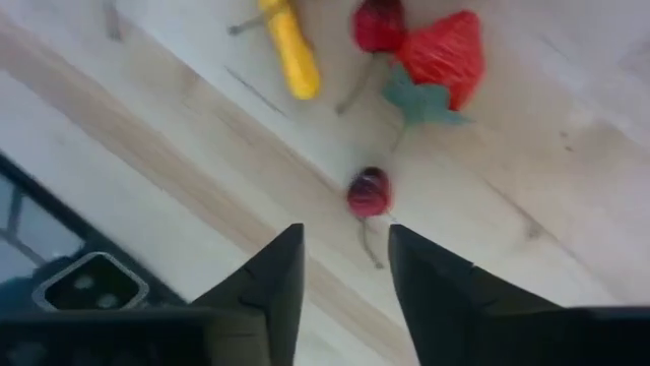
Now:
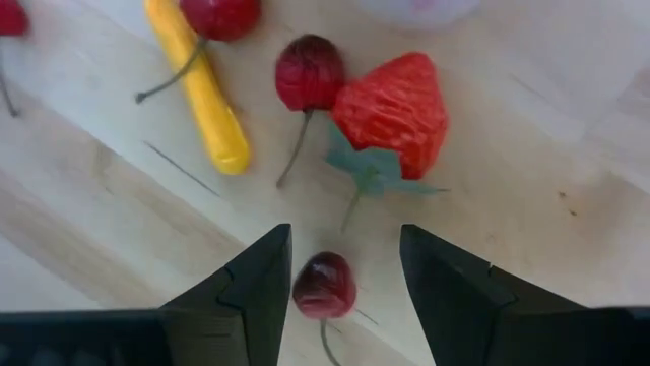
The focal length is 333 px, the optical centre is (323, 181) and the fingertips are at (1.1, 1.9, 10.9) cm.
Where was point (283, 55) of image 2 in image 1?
[363, 4]
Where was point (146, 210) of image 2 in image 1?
[223, 126]
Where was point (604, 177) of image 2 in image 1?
[598, 124]
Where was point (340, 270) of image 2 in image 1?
[384, 181]
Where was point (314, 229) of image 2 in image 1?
[364, 148]
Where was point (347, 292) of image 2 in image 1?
[388, 197]
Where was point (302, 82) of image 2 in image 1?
[375, 29]
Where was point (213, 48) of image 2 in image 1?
out of view
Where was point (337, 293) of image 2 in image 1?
[381, 196]
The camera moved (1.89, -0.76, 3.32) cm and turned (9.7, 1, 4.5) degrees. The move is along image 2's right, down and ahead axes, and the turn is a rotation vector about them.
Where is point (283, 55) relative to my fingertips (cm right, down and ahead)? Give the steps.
Match in image 1: (363, 4)
Lens distortion: small
Corrected for the turn = (363, 4) rotated by (-9.7, -1, -4.5) degrees = (344, 69)
Parallax in x = 344 - 283 = 61 px
Pixels from centre = 344 - 323 = 21 px
Depth = (focal length × move right - pixels from centre × move ahead) / parallax = (333 × 1.89 - 21 × 3.32) / 61 = (629.37 - 69.72) / 61 = 559.65 / 61 = 9.2 cm
Right of the camera = (x - centre x) × depth / focal length = (283 - 323) × 9.2 / 333 = -1.1 cm
Down from the camera = (y - centre y) × depth / focal length = (55 - 181) × 9.2 / 333 = -3.5 cm
Offset = (right, down, depth) - fingertips = (-1.1, -3.5, 9.2) - (1.1, 1.9, 10.9) = (-2.2, -5.4, -1.7) cm
If I closed now, would that point be between the fingertips? no
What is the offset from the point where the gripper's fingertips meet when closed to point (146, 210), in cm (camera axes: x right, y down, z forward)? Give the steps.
Match in image 1: (223, 126)
Lens distortion: small
Corrected for the turn = (223, 126) rotated by (-9.7, -1, -4.5) degrees = (216, 191)
Parallax in x = 216 - 146 = 70 px
Pixels from centre = 216 - 323 = -107 px
Depth = (focal length × move right - pixels from centre × move ahead) / parallax = (333 × 1.89 - (-107) × 3.32) / 70 = (629.37 - (-355.24)) / 70 = 984.61 / 70 = 14.1 cm
Right of the camera = (x - centre x) × depth / focal length = (146 - 323) × 14.1 / 333 = -7.5 cm
Down from the camera = (y - centre y) × depth / focal length = (210 - 181) × 14.1 / 333 = 1.2 cm
Offset = (right, down, depth) - fingertips = (-7.5, 1.2, 14.1) - (1.1, 1.9, 10.9) = (-8.6, -0.7, 3.2) cm
If I closed now, would that point be between the fingertips? no
